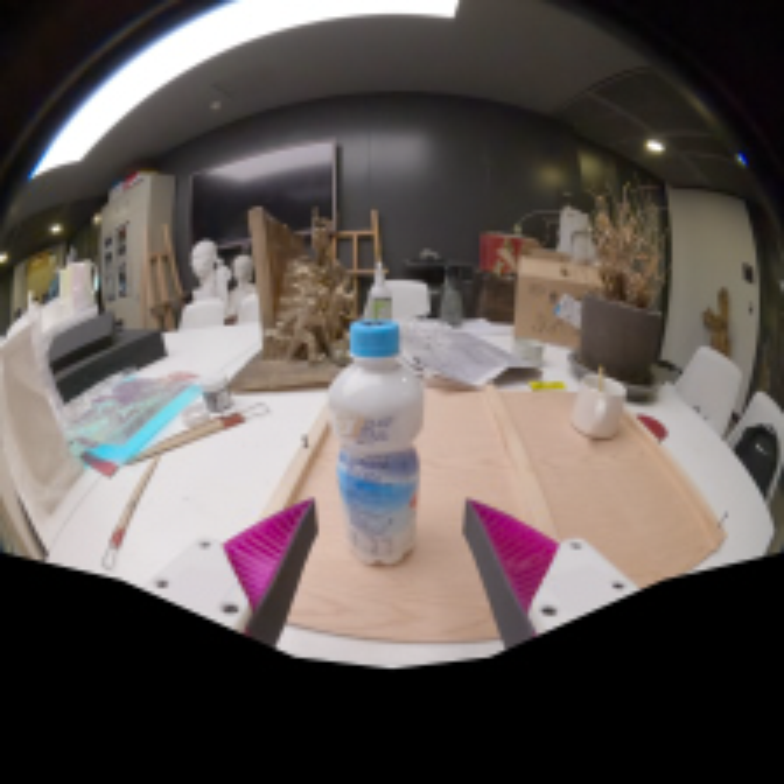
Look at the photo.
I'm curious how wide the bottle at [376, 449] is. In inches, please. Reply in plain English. The real width of the bottle at [376, 449] is roughly 1.8 in.
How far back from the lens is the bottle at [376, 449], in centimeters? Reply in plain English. The depth of the bottle at [376, 449] is 19.0 cm.
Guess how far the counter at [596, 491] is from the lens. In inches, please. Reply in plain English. Looking through the camera, the counter at [596, 491] is about 12.0 in away.
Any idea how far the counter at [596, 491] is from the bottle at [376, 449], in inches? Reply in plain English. The counter at [596, 491] and the bottle at [376, 449] sit about 11.9 in from each other.
